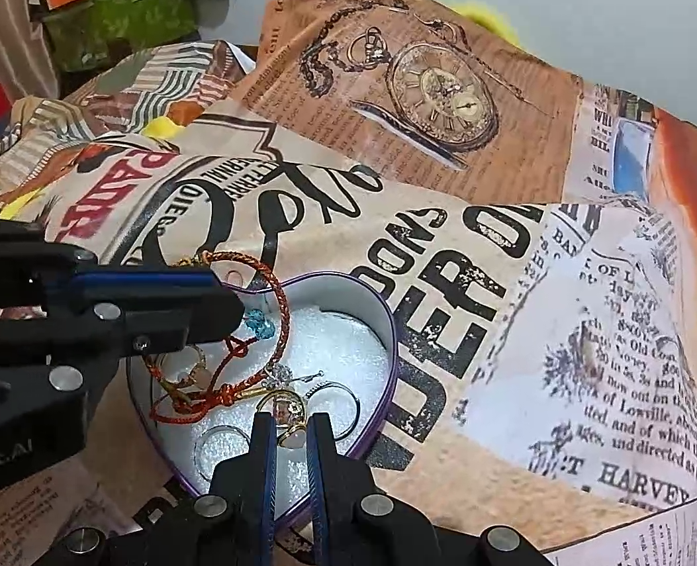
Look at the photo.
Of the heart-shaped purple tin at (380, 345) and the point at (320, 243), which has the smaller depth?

The heart-shaped purple tin at (380, 345) is closer.

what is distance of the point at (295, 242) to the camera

Depth: 19.6 centimetres.

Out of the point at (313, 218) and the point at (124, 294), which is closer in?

The point at (124, 294) sits closer.

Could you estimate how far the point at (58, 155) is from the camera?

Looks like 54.7 centimetres.

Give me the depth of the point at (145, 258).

Around 18.4 centimetres.

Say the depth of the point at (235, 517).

Roughly 6.9 centimetres from the viewpoint.

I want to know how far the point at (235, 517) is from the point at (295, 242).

It's about 14.3 centimetres.

